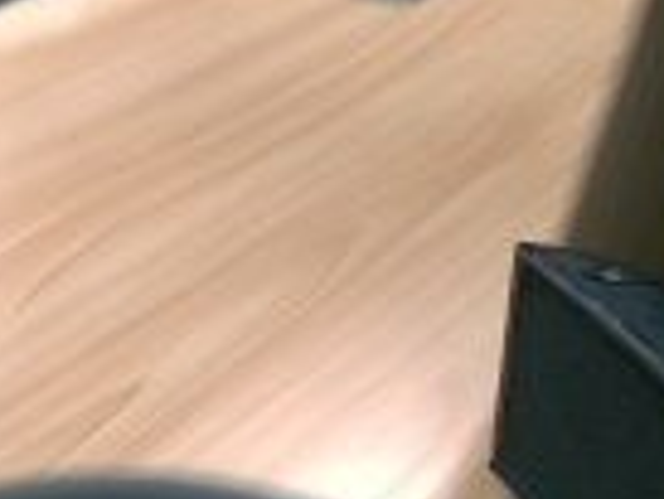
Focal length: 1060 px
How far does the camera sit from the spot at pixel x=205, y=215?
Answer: about 14.2 inches
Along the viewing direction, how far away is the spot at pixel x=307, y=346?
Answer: about 12.8 inches
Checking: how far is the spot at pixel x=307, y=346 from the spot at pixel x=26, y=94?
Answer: about 6.1 inches
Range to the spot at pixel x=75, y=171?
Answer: about 14.4 inches
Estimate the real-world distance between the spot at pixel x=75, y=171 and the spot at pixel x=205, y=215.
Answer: about 2.0 inches
